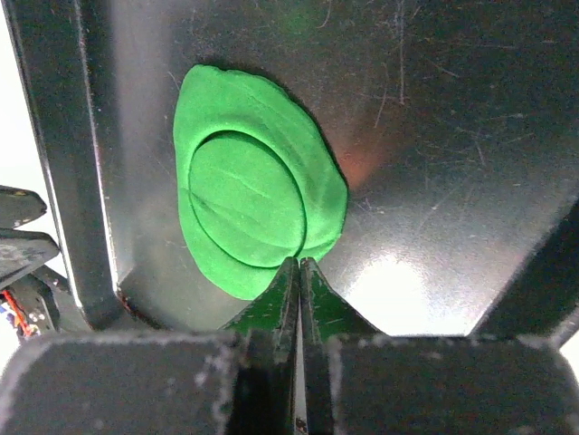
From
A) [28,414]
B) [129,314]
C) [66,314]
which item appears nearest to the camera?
[28,414]

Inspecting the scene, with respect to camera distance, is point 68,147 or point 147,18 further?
point 68,147

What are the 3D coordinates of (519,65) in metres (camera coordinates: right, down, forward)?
(0.063, -0.041, 0.103)

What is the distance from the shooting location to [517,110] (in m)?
0.11

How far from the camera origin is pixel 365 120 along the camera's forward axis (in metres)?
0.13

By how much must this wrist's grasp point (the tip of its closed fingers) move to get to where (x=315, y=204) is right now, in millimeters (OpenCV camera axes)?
(7, -23, 6)

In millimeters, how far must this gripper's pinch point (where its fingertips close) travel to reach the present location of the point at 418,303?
52

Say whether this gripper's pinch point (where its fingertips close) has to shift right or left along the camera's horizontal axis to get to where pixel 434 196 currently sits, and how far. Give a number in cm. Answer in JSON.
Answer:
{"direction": "right", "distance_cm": 4.7}

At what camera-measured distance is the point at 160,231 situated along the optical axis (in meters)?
0.23

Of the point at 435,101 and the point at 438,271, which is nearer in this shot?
the point at 435,101

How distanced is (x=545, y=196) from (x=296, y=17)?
0.320ft

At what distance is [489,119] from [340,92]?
1.91 inches

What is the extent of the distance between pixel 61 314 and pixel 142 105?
28.6 centimetres

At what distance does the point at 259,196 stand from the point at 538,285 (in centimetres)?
10.9

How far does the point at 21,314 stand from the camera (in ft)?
1.39

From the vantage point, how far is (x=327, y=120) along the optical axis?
5.55 inches

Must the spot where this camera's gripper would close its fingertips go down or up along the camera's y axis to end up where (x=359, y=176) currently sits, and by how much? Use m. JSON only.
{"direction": "up", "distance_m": 0.033}

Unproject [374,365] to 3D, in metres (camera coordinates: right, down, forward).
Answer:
(0.007, 0.013, 0.033)

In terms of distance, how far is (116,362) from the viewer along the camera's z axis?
0.03m

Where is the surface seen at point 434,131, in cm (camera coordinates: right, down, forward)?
(4.7, -2.7, 12.3)

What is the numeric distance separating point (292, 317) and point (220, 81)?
10.4cm

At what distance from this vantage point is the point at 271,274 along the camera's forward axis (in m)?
0.19

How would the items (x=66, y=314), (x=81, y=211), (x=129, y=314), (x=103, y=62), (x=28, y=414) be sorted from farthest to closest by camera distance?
(x=66, y=314), (x=129, y=314), (x=81, y=211), (x=103, y=62), (x=28, y=414)

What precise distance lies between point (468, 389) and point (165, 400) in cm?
2.5

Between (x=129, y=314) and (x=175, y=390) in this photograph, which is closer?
(x=175, y=390)

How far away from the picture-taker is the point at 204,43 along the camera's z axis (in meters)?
0.15

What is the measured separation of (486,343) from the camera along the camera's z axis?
3.4 centimetres
